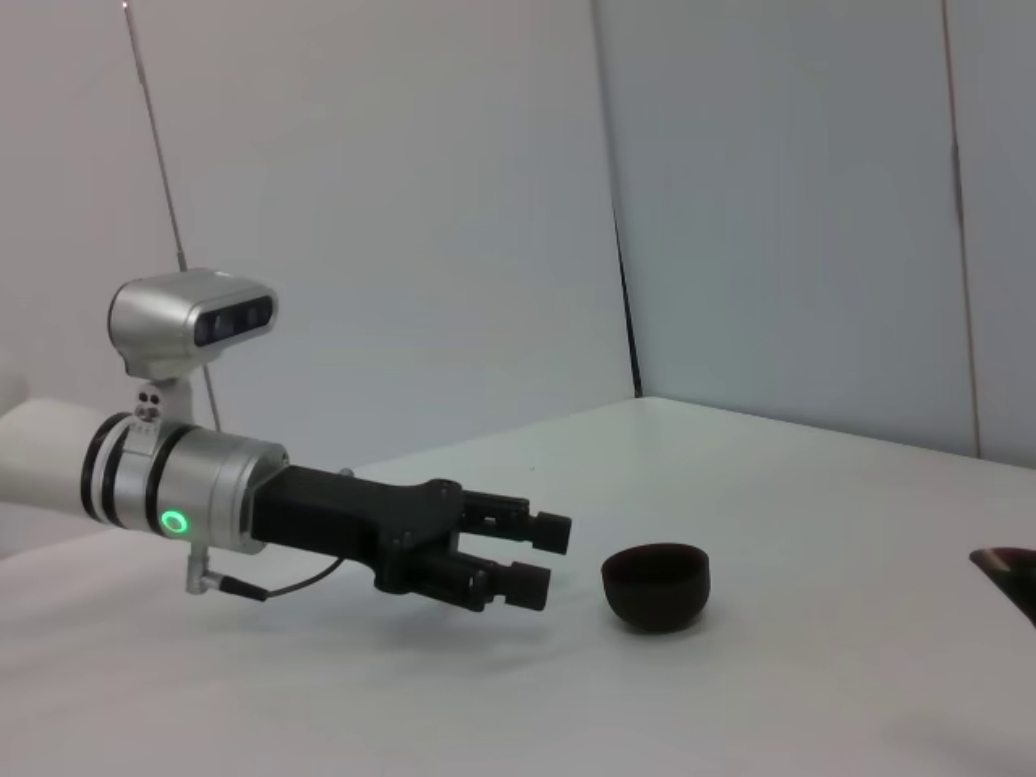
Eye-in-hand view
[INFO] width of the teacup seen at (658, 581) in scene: 4.9 centimeters.
